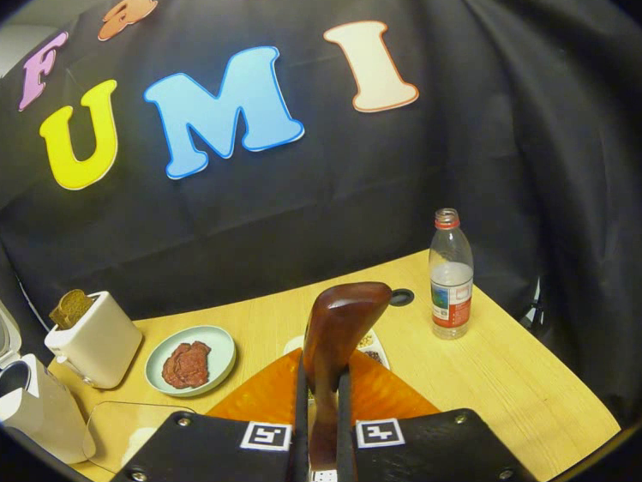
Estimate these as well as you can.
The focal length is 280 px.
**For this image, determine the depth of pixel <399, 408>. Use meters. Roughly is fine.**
0.08 m

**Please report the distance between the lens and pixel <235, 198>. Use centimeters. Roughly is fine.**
61 cm

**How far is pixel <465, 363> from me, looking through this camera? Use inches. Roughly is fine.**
12 in

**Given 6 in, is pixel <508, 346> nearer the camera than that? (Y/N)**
N

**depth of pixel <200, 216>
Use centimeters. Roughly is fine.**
61 cm

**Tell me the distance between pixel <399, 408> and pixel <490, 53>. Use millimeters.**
783 mm

